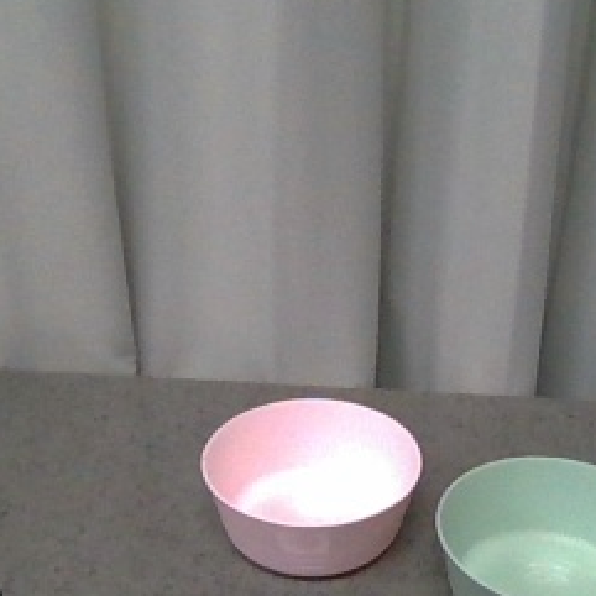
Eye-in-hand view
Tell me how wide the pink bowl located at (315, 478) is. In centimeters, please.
11.3
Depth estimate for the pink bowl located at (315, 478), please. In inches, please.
23.1
